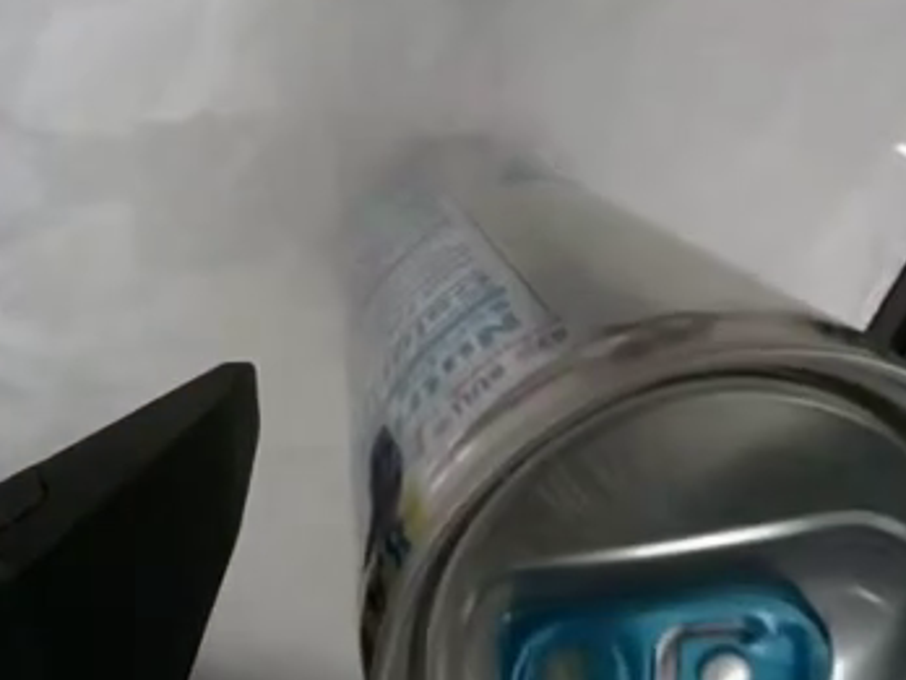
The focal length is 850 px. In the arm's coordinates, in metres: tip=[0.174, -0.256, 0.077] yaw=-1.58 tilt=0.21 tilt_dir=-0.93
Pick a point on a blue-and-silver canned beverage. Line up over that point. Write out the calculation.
Blue-and-silver canned beverage: pixel (782, 514)
Going straight down, the gripper lands at: (419, 258)
Offset right in the picture: about 0.009 m
Offset up in the picture: about 0.008 m, ignoring height (the point only appears below the landing spot because of the viewpoint)
Picture right, in the arm's axes = (cos(yaw), sin(yaw)) = (cos(-1.58), sin(-1.58)) = (-0.009, -1.000)
Picture up, in the arm's axes = (-sin(yaw), cos(yaw)) = (1.000, -0.009)
Move = offset right * picture right + offset up * picture up = 0.009 * (-0.009, -1.000) + 0.008 * (1.000, -0.009) = (0.008, -0.009) m
Target = tip + move = (0.174, -0.256) + (0.008, -0.009) = (0.182, -0.265) m
Distance to move = sqrt(0.008^2 + (-0.009)^2) = 0.012 m
Lined up to begin with (within 0.02 m)? 0.012 < 0.02, so yes
